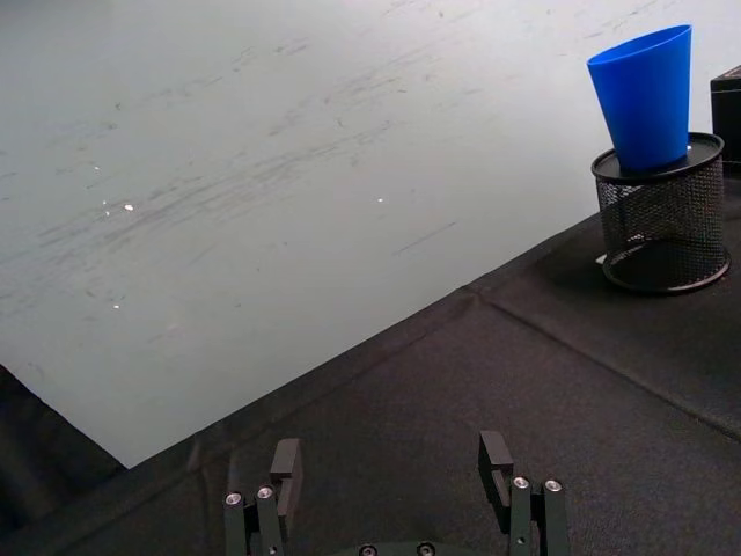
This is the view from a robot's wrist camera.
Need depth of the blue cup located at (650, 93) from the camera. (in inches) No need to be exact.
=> 12 in.
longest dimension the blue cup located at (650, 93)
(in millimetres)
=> 97 mm.
